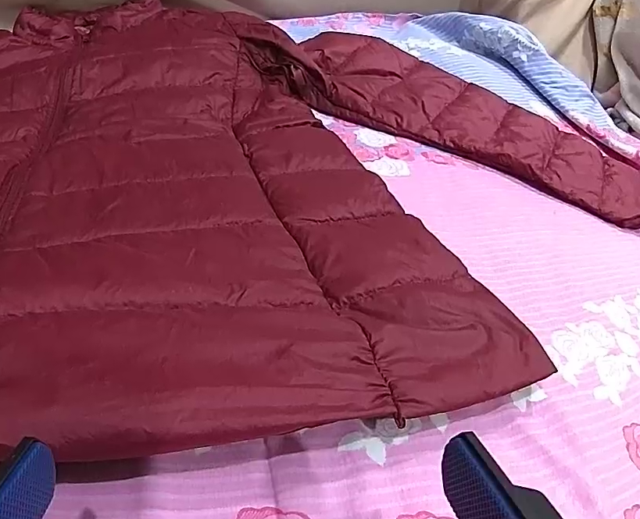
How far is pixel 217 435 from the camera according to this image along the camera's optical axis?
5.89 inches

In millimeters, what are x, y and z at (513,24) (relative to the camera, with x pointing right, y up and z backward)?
(278, 330, -575)

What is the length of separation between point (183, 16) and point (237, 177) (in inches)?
14.28

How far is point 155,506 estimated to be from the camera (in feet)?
0.480

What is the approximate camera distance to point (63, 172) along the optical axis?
0.280 m

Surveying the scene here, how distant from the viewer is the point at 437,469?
17.1 cm

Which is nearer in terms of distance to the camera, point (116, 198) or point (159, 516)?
point (159, 516)

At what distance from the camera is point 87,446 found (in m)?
0.137

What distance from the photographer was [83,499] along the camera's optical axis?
142 mm

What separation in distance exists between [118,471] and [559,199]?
1.228ft

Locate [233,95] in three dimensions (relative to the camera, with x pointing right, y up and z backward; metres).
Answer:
(-0.074, 0.148, -0.407)

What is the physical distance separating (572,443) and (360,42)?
46.2cm

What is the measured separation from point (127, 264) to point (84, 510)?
0.384 feet

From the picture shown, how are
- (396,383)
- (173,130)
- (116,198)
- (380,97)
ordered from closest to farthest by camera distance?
(396,383) → (116,198) → (173,130) → (380,97)

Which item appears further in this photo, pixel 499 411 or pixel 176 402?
pixel 499 411

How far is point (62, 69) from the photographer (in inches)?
16.03

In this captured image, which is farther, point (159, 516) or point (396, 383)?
point (396, 383)

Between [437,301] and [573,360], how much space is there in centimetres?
8.2

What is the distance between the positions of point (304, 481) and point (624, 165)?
415 mm

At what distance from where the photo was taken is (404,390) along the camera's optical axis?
17.5 centimetres

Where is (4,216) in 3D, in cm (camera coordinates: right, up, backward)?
(-18.5, 3.0, -23.9)

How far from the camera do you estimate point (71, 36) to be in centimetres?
49.9

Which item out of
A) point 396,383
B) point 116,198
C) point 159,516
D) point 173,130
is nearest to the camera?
point 159,516
